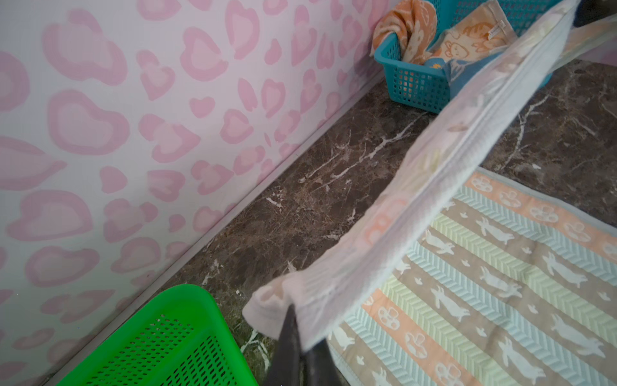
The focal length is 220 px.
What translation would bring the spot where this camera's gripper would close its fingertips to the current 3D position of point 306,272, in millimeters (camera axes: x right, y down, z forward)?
(4, -15, 8)

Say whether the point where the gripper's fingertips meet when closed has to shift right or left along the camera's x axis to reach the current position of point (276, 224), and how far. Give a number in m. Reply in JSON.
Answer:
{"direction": "left", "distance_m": 0.043}

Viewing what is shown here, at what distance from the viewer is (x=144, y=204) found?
1.118 ft

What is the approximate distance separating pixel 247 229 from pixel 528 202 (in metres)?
0.46

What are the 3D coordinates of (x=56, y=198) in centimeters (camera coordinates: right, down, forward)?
(-29.9, 0.8, 26.5)

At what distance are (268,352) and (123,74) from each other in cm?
38.0

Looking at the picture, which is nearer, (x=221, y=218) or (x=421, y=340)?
(x=421, y=340)

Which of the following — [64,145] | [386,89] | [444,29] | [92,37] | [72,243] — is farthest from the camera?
[444,29]

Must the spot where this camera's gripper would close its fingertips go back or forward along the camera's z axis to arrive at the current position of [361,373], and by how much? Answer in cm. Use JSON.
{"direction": "forward", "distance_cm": 17.8}

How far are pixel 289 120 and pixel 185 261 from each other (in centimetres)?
33.6

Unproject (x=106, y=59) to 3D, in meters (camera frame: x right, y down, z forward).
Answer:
(-0.213, -0.137, 0.237)

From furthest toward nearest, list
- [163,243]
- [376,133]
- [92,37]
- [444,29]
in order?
[444,29] > [376,133] > [163,243] > [92,37]

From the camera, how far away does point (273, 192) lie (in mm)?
444

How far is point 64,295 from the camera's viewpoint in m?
0.33

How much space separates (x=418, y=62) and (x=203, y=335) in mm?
635

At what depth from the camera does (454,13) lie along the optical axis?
0.55 metres

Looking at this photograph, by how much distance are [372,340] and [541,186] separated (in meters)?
0.34

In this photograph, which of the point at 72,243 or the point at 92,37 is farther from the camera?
the point at 72,243

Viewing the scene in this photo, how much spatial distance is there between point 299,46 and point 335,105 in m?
0.18

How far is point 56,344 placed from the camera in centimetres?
35.6

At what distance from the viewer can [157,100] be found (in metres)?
0.29

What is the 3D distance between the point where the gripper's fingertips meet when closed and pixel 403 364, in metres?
0.26

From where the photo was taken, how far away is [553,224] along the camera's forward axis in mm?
303

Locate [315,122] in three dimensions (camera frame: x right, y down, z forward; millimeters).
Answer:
(36, -155, 517)

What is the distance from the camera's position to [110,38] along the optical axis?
23.2cm

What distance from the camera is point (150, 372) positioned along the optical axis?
1.020ft

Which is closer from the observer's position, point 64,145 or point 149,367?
point 64,145
